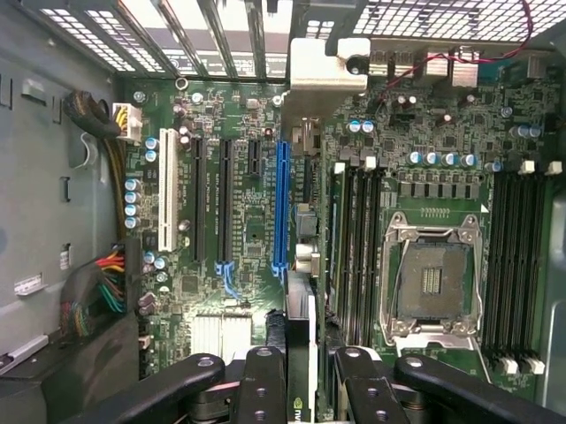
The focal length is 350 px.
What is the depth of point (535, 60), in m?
0.231
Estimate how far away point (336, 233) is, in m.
0.257
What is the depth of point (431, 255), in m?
0.261
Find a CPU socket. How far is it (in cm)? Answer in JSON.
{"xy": [431, 264], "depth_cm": 26.2}
